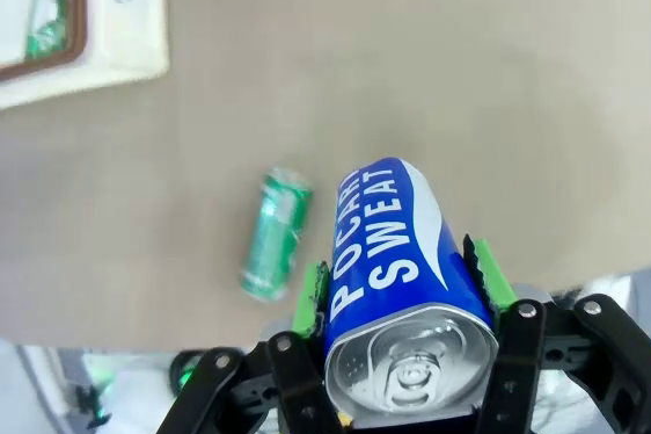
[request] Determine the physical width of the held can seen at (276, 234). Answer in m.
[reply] About 0.049 m
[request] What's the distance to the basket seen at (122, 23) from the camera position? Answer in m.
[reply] About 0.293 m
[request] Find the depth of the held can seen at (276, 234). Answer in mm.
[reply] About 420 mm
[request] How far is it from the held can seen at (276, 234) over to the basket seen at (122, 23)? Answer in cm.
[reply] About 25.2 cm
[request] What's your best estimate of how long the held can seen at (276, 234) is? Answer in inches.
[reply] About 5.6 in
